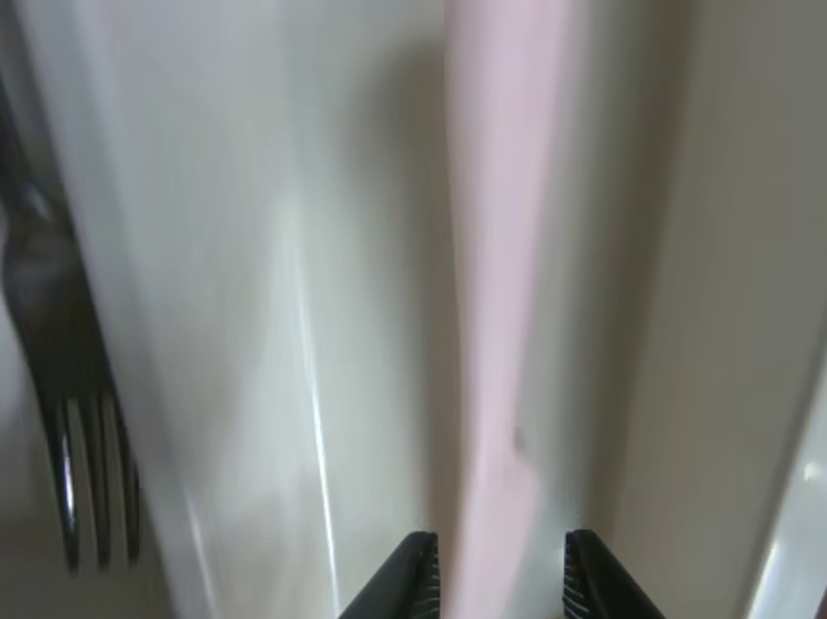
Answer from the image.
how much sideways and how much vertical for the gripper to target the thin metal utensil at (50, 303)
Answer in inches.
Left 3.4 in, then up 1.1 in.
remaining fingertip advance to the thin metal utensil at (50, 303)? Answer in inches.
1.5 in.
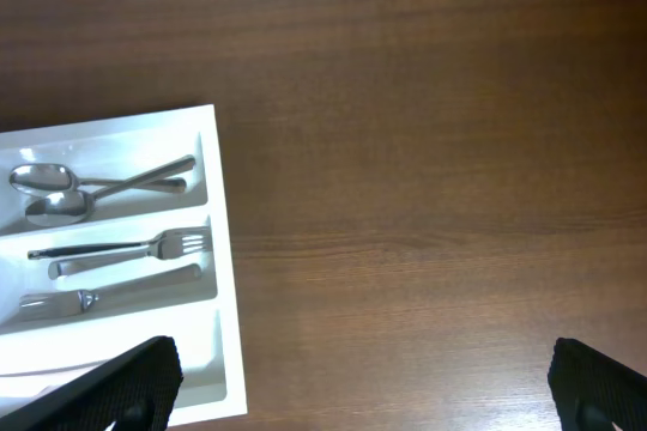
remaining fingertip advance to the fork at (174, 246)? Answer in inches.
12.7 in.
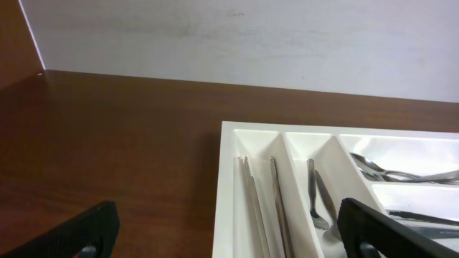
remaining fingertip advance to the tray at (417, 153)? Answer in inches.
9.5 in.
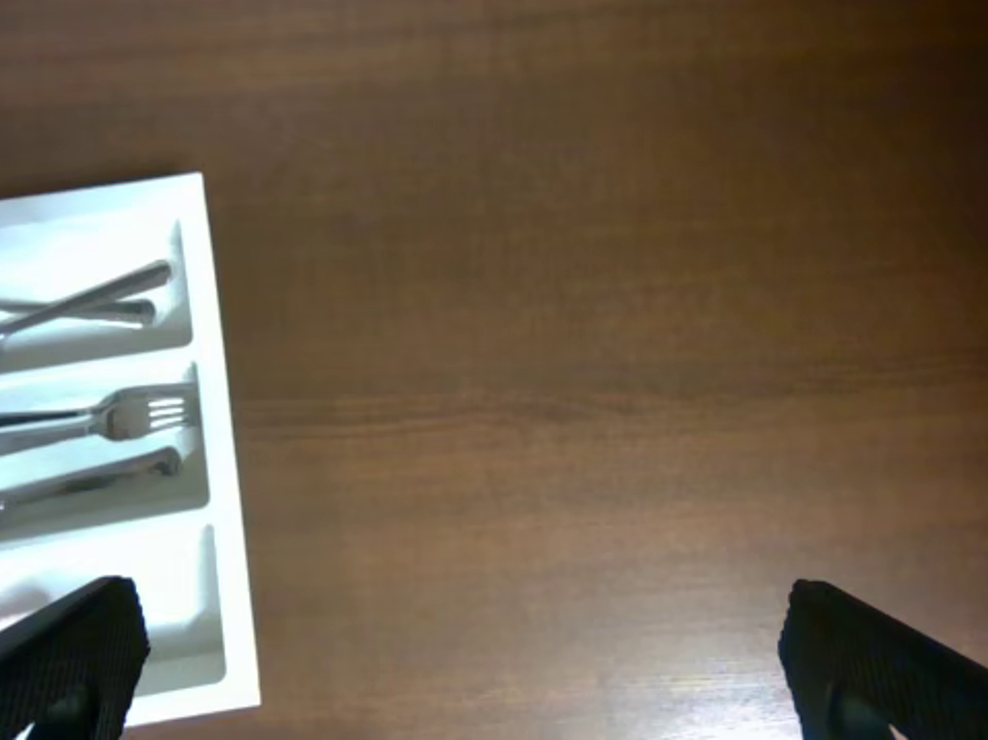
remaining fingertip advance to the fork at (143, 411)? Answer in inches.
12.8 in.
